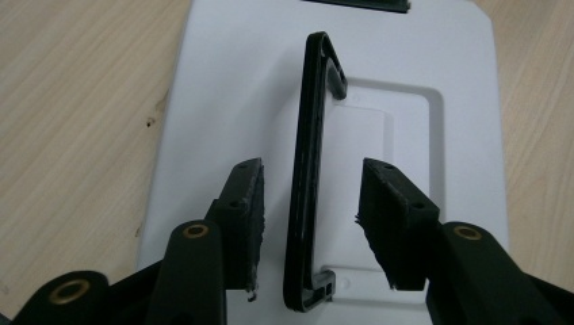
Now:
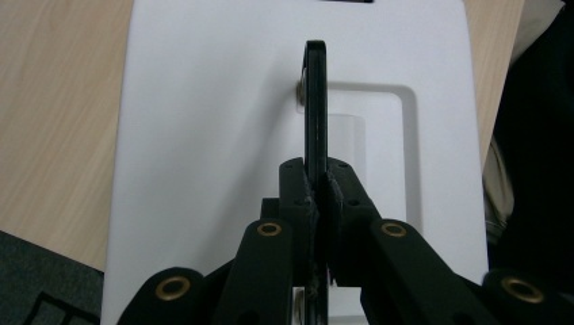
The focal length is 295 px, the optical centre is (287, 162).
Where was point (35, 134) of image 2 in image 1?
out of view
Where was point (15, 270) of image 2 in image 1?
out of view
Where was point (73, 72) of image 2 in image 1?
out of view
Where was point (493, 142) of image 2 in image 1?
out of view
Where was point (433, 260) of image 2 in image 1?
on the gripper
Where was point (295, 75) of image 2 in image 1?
out of view
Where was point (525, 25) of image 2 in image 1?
out of view
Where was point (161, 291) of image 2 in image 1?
on the gripper
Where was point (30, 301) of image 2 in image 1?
out of view
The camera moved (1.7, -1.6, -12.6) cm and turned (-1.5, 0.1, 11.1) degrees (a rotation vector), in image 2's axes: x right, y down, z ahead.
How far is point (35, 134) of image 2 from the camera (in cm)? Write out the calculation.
In image 1: out of view, so can't triangulate
Estimated depth ≈ 30.3 cm
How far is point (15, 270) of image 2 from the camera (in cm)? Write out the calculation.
In image 1: out of view, so can't triangulate
Estimated depth ≈ 91.2 cm
